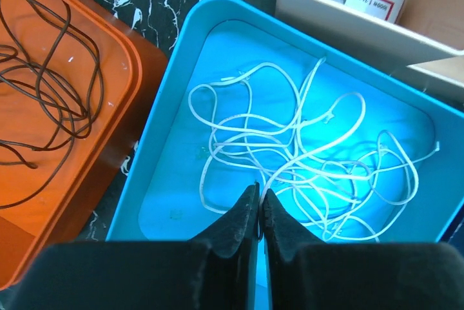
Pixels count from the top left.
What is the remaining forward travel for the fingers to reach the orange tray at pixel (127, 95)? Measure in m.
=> About 0.039 meters along the axis.
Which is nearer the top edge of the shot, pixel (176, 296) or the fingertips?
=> The fingertips are nearer the top of the shot than pixel (176, 296).
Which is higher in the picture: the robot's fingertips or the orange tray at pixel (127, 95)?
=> In the picture, the orange tray at pixel (127, 95) appears higher than the robot's fingertips.
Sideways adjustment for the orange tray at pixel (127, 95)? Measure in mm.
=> 71 millimeters left, roughly.
